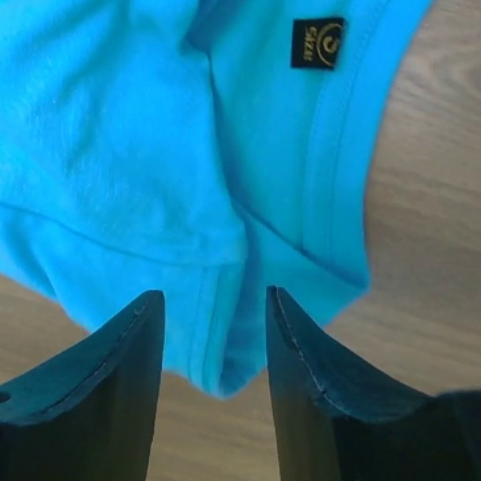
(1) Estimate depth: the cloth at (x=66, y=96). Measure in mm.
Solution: 174 mm.
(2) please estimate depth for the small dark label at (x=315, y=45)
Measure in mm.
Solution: 167 mm.
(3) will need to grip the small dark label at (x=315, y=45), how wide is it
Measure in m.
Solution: 0.015 m.
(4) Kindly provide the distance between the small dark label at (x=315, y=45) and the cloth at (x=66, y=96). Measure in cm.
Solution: 8.4 cm.
